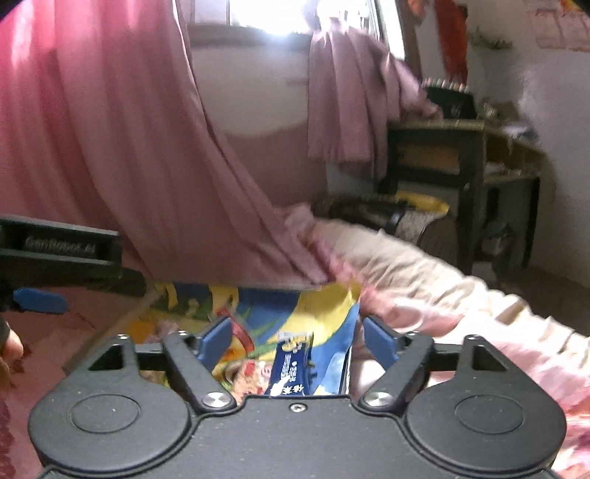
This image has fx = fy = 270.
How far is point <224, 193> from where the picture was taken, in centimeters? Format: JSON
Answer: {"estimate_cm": 50.3}
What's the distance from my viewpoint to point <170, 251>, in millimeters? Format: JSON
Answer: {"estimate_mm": 543}
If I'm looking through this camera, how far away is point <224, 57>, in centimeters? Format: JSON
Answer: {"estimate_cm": 53.3}
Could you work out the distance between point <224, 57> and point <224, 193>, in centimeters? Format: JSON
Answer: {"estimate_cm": 37.2}
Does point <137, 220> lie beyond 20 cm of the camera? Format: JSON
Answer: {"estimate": true}
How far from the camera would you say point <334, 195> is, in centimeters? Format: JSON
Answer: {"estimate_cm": 79.2}
